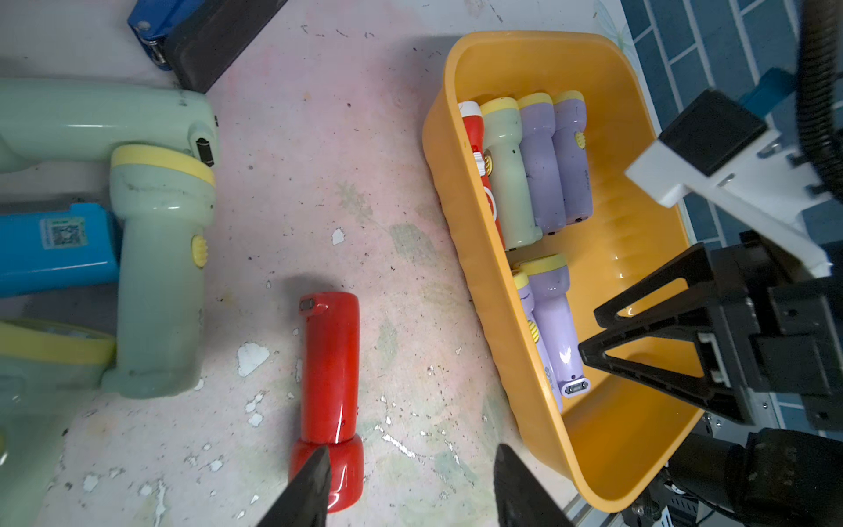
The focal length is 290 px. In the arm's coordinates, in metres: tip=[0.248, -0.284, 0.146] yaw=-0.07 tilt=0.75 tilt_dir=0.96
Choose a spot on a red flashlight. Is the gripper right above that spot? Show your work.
Red flashlight: pixel (329, 364)
Spot straight below the gripper: (342, 392)
Error right in the picture ≈ -0.008 m
Error up in the picture ≈ 0.016 m
Picture right, in the arm's axes = (cos(yaw), sin(yaw)) = (cos(-0.07), sin(-0.07)) = (0.998, -0.070)
Picture up, in the arm's axes = (-sin(yaw), cos(yaw)) = (0.070, 0.998)
Move = error right × picture right + error up × picture up = -0.008 × (0.998, -0.070) + 0.016 × (0.070, 0.998) = (-0.007, 0.017) m
Goal = tip + move = (0.248, -0.284) + (-0.007, 0.017) = (0.241, -0.267) m
Length of the move = √((-0.007)² + 0.017²) = 0.018 m
Lined up (within 0.02 m)? 0.018 < 0.02, so yes
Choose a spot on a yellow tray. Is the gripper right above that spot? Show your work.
Yellow tray: pixel (638, 218)
Spot straight below the gripper: (342, 392)
Error right in the picture ≈ 0.323 m
Error up in the picture ≈ 0.151 m
Picture right, in the arm's axes = (cos(yaw), sin(yaw)) = (cos(-0.07), sin(-0.07)) = (0.998, -0.070)
Picture up, in the arm's axes = (-sin(yaw), cos(yaw)) = (0.070, 0.998)
Move = error right × picture right + error up × picture up = 0.323 × (0.998, -0.070) + 0.151 × (0.070, 0.998) = (0.333, 0.128) m
Goal = tip + move = (0.248, -0.284) + (0.333, 0.128) = (0.581, -0.156) m
Length of the move = √(0.333² + 0.128²) = 0.357 m
Lined up (within 0.02 m)? 0.357 ≥ 0.02, so no
